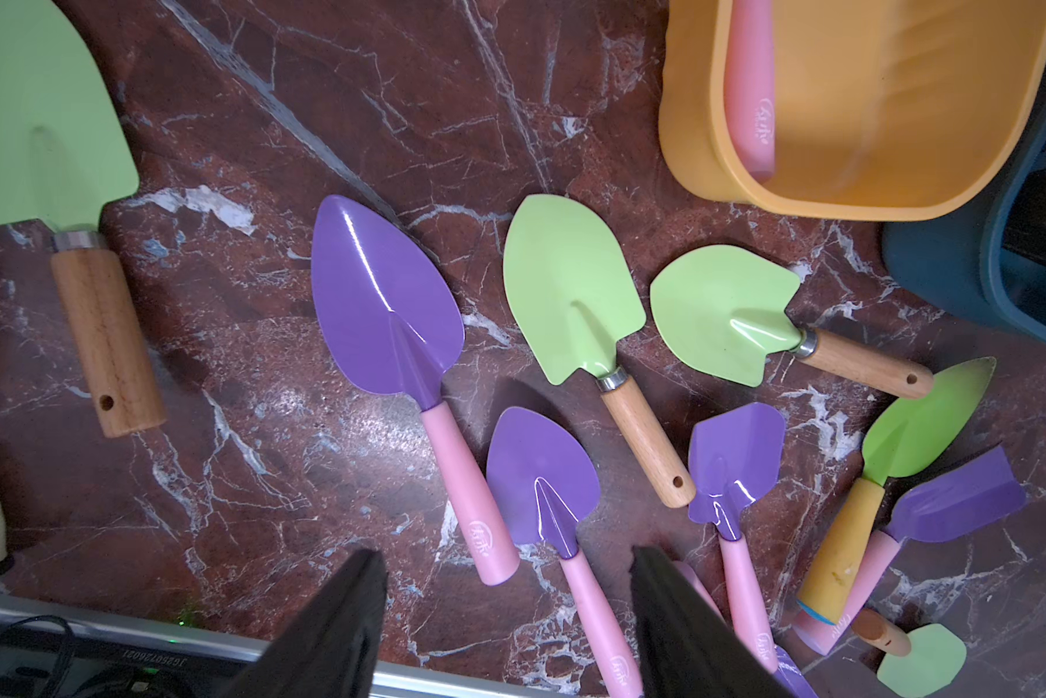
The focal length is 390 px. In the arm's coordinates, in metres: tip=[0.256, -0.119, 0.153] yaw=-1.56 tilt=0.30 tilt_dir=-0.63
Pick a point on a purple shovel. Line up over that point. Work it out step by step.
Purple shovel: pixel (389, 318)
Where the gripper would land: (461, 378)
Offset right in the picture ≈ -0.039 m
Offset up in the picture ≈ 0.036 m
Picture right, in the arm's axes = (cos(yaw), sin(yaw)) = (cos(-1.56), sin(-1.56)) = (0.011, -1.000)
Picture up, in the arm's axes = (-sin(yaw), cos(yaw)) = (1.000, 0.011)
Move = offset right * picture right + offset up * picture up = -0.039 * (0.011, -1.000) + 0.036 * (1.000, 0.011) = (0.036, 0.039) m
Target = tip + move = (0.256, -0.119) + (0.036, 0.039) = (0.292, -0.080) m
Length of the move = sqrt(0.036^2 + 0.039^2) = 0.053 m
Lined up before moving (within 0.02 m)? 0.053 >= 0.02, so no
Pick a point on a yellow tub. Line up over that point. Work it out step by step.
Yellow tub: pixel (905, 81)
Where the gripper would land: (461, 378)
Offset right in the picture ≈ 0.251 m
Offset up in the picture ≈ 0.156 m
Picture right, in the arm's axes = (cos(yaw), sin(yaw)) = (cos(-1.56), sin(-1.56)) = (0.011, -1.000)
Picture up, in the arm's axes = (-sin(yaw), cos(yaw)) = (1.000, 0.011)
Move = offset right * picture right + offset up * picture up = 0.251 * (0.011, -1.000) + 0.156 * (1.000, 0.011) = (0.159, -0.249) m
Target = tip + move = (0.256, -0.119) + (0.159, -0.249) = (0.415, -0.368) m
Length of the move = sqrt(0.159^2 + (-0.249)^2) = 0.295 m
Lined up before moving (within 0.02 m)? 0.295 >= 0.02, so no
